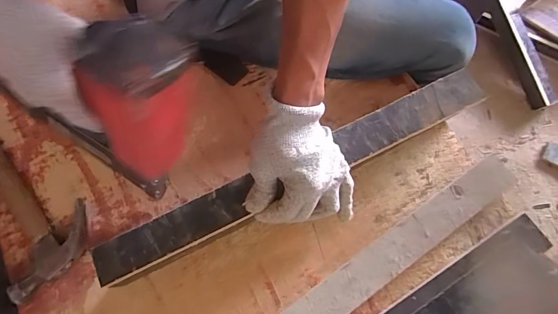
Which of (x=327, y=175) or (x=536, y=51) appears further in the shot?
(x=536, y=51)

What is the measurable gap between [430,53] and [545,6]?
1269 millimetres

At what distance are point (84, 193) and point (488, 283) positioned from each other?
52.6cm

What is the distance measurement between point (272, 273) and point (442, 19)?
1.346 ft

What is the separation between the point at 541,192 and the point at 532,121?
0.236 m

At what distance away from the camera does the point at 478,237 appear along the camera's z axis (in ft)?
1.582

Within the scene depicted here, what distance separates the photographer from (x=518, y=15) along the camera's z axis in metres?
1.227

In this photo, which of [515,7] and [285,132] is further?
[515,7]

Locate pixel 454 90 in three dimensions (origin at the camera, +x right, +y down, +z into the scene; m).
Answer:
(0.223, -0.084, 0.471)

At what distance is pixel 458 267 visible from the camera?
0.435m

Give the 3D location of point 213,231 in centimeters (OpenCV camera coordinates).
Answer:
(-7.7, 8.7, 42.3)

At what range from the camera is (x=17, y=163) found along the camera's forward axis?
0.517m

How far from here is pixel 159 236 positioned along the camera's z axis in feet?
1.383

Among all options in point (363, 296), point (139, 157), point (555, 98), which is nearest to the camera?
point (139, 157)

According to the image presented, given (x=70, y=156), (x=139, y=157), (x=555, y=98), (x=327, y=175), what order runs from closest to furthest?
(x=139, y=157)
(x=327, y=175)
(x=70, y=156)
(x=555, y=98)

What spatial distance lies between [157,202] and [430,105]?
1.244ft

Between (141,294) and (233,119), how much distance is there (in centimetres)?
26.4

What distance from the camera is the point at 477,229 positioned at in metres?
0.486

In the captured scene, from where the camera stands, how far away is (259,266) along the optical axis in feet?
1.537

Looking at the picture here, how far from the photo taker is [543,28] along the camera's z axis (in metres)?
1.244

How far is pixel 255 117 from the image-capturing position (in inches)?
20.75

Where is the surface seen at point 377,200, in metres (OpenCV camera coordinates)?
(0.133, 0.059, 0.498)

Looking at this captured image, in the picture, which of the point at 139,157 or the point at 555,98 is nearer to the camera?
the point at 139,157
